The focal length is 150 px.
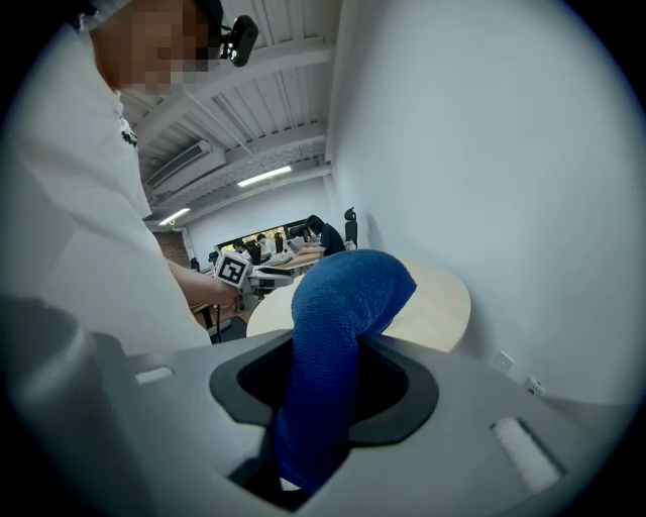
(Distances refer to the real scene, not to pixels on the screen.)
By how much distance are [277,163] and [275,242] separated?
6.860ft

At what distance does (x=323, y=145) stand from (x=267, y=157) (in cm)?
135.0

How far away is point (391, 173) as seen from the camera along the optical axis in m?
1.027

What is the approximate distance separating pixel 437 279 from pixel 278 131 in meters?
3.291

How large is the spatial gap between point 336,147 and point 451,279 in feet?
8.983

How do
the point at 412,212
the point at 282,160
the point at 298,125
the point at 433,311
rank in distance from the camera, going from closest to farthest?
the point at 433,311 < the point at 412,212 < the point at 298,125 < the point at 282,160

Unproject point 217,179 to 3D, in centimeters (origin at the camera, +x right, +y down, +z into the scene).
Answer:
(-263.0, -188.8, 308.0)

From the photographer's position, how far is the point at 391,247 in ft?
4.769

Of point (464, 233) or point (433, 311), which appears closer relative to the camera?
point (433, 311)

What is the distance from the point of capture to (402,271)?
0.106 m

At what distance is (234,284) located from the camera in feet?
1.044

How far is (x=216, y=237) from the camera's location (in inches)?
165.25

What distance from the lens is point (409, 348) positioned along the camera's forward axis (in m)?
0.067

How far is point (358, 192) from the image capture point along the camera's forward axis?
6.542 feet

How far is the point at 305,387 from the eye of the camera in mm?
72

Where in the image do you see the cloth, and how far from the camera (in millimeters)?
(338, 324), 80 millimeters

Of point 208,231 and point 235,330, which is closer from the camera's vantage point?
point 235,330

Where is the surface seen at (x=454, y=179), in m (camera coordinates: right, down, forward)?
(0.560, -0.328, 0.493)
